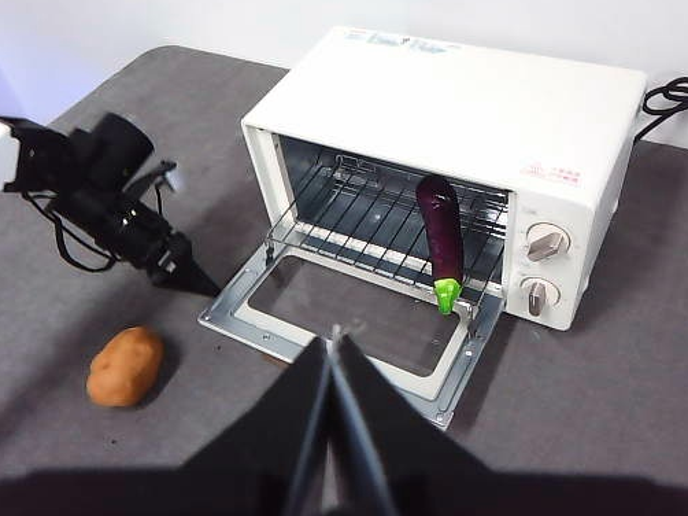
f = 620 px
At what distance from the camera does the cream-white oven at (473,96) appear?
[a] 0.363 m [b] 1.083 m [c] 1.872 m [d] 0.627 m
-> d
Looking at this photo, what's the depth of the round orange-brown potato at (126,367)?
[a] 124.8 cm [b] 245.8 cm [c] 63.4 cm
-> c
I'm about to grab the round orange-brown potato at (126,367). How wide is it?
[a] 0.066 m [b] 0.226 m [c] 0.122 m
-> a
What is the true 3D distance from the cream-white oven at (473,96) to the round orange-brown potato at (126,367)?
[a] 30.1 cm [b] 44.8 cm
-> b
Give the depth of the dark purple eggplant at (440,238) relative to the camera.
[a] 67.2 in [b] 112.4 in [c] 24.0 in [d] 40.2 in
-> c
